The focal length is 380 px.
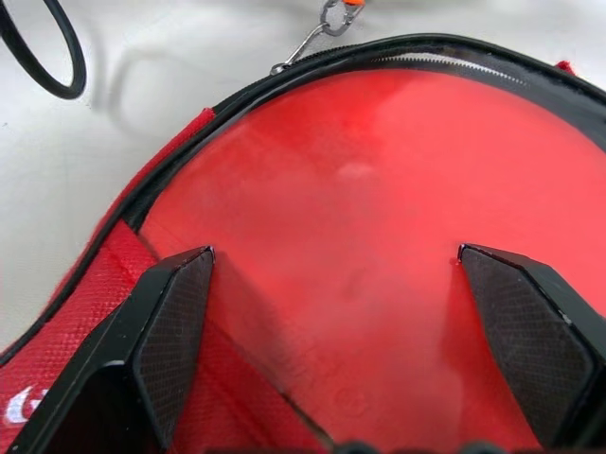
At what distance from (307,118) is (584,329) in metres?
0.092

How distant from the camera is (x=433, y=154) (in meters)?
0.122

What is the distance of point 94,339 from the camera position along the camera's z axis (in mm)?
61

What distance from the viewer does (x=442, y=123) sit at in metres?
0.128

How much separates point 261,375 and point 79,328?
0.141 ft

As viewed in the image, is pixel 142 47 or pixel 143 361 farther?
pixel 142 47

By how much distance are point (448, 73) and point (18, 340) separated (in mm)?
161

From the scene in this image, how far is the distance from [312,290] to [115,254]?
0.171 ft

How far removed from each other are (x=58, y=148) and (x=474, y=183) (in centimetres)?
14.5

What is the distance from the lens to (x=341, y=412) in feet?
0.285

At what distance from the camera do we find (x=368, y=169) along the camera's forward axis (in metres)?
0.118

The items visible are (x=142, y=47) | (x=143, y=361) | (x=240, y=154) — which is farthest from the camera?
(x=142, y=47)

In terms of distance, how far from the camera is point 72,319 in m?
0.086

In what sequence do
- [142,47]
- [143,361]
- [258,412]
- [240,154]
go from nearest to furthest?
[143,361] → [258,412] → [240,154] → [142,47]

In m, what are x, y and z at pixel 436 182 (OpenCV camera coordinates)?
(0.044, -0.014, 0.118)

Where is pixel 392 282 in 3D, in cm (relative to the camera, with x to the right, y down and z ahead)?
(2.6, 1.5, 10.2)

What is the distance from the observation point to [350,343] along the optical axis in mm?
95

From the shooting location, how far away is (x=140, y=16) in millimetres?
173

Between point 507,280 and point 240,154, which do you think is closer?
point 507,280

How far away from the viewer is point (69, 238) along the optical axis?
0.377 ft

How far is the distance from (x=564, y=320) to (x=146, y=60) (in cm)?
17.0

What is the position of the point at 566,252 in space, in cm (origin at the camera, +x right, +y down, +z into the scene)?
(8.1, 0.8, 11.0)

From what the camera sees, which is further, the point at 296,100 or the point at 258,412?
the point at 296,100
